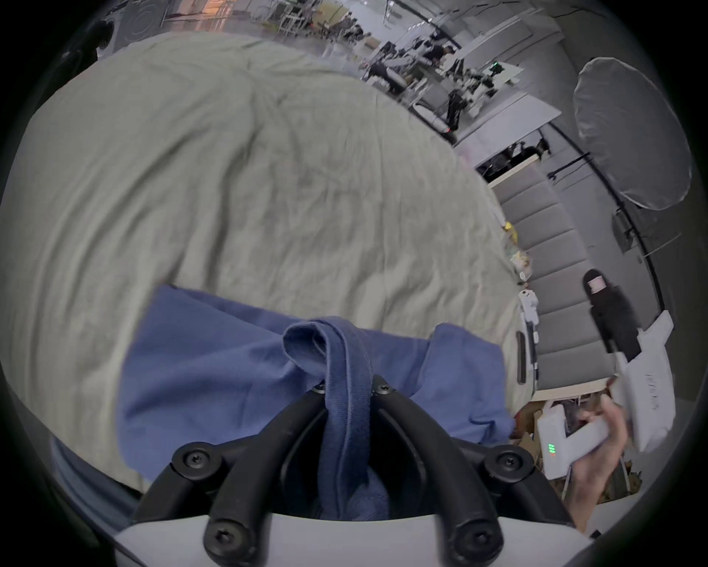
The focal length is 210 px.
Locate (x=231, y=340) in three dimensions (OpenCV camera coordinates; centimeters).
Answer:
(-9.0, 4.1, 13.5)

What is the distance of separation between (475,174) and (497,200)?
205 mm

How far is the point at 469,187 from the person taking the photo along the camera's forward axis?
68.3 cm

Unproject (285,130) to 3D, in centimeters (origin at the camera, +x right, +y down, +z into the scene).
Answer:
(-9.9, -22.5, 24.2)

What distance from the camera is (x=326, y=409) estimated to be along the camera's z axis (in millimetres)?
77

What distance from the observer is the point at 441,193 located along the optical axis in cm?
46.6

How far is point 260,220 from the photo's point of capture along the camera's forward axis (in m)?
0.18

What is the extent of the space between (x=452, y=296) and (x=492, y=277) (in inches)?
10.32

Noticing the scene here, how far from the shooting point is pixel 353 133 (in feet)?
1.11

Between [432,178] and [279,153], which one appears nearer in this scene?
[279,153]

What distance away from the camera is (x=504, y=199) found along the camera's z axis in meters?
0.92

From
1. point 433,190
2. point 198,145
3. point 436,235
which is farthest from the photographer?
point 433,190

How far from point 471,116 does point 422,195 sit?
3.68 meters

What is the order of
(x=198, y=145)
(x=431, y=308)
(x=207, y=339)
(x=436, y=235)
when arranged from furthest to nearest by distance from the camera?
(x=436, y=235) > (x=431, y=308) > (x=198, y=145) > (x=207, y=339)

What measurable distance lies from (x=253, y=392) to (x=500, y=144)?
316.0 cm

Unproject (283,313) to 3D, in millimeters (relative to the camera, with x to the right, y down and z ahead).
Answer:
(-60, 25, 170)

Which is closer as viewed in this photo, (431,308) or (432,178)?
(431,308)

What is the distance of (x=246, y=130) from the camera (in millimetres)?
202

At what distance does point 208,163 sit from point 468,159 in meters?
3.24

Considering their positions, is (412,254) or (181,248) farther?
(412,254)

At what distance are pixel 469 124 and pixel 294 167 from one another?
3.87 meters

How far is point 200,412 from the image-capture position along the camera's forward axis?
0.10 m

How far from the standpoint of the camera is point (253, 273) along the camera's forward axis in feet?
0.55
